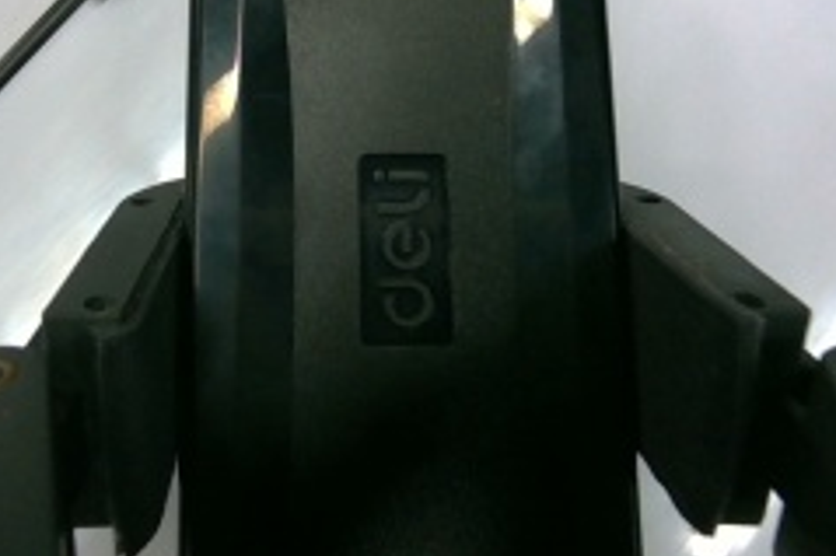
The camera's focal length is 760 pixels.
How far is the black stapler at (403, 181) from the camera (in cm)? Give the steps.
True size ≈ 4.5 cm
Opposite edges: (190, 181), (617, 181)
Size in the image = 617 - 190 = 427 px
Distance from the camera = focal length * true size / size in the image = 760 * 4.5 / 427 = 8.0 cm
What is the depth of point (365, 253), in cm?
7.9
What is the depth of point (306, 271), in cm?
7.8
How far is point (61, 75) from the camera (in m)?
0.12
